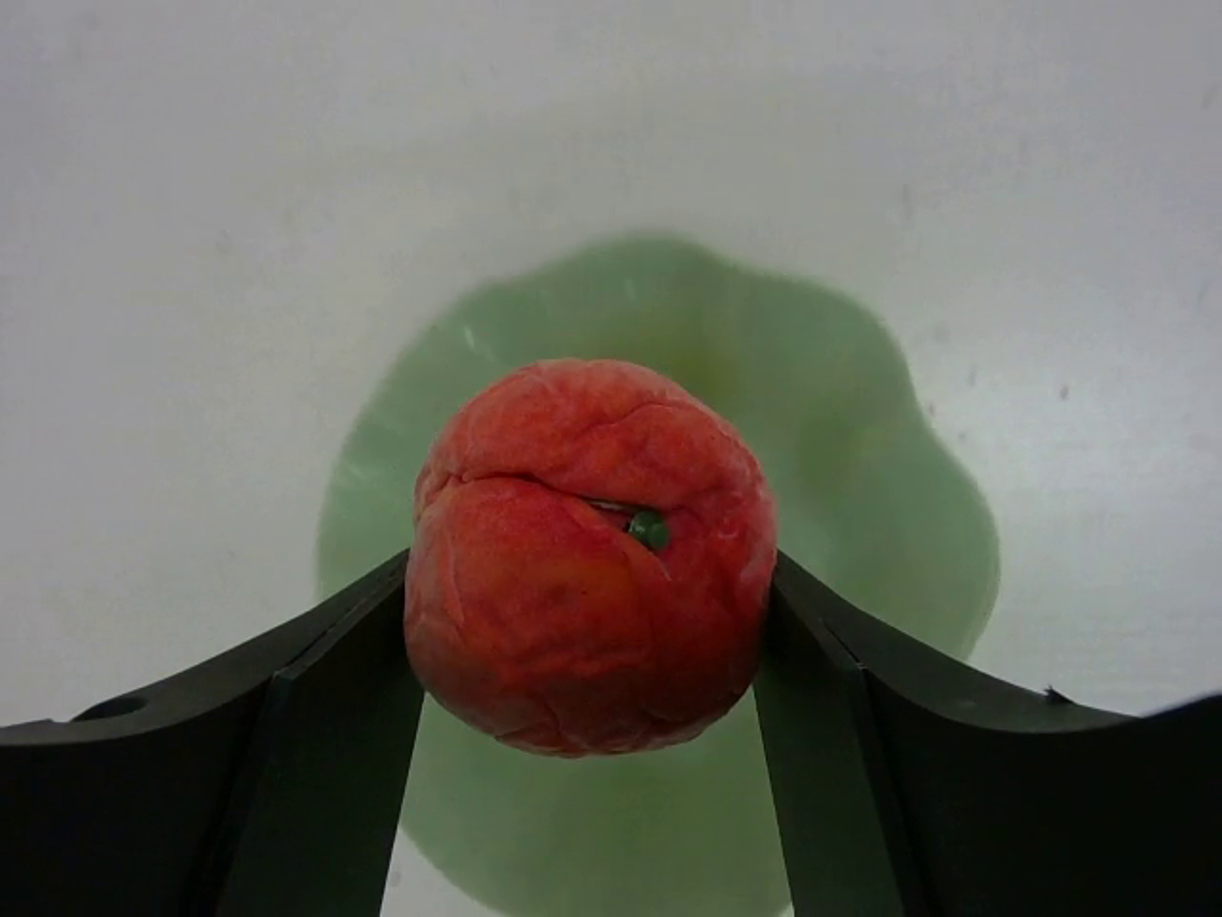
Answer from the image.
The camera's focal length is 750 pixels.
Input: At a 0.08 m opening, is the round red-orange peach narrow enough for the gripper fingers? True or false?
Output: True
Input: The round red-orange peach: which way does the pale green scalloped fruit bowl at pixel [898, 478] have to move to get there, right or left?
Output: left
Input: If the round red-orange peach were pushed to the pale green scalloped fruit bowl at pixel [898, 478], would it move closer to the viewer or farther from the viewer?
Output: farther
